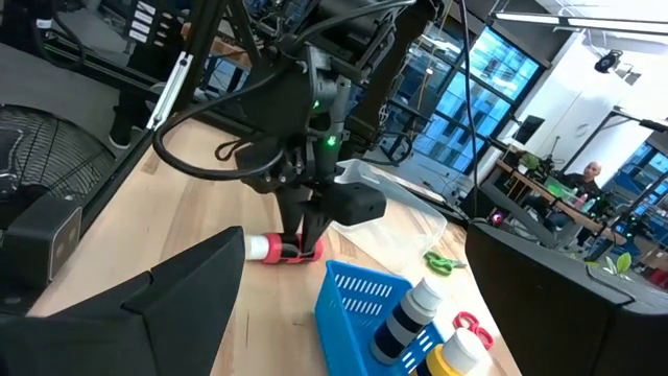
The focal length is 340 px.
**Question:** The white cap @ 425,294: lateral and vertical shift needed to align the TCP? Use a full sentence.
**Answer:** The gripper is lined up with the white cap @ 425,294 once it moves 0.073 m to the right and 0.144 m down.

**Question:** The bottle @ 413,312: lateral and vertical shift needed to align the TCP? Use a full sentence.
**Answer:** The gripper is lined up with the bottle @ 413,312 once it moves 0.064 m to the right and 0.163 m down.

**Question:** Advance the TCP 0.1 m along its approach direction: would it remain short of the bottle @ 413,312? Yes or no?
**Answer:** Yes

